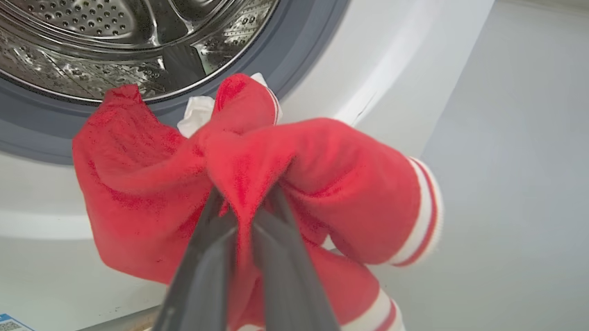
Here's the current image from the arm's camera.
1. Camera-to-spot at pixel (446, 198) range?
705mm.
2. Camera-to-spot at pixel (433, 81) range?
357mm.
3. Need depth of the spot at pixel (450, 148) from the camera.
806mm.
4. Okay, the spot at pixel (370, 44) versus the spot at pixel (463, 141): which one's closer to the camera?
The spot at pixel (370, 44).
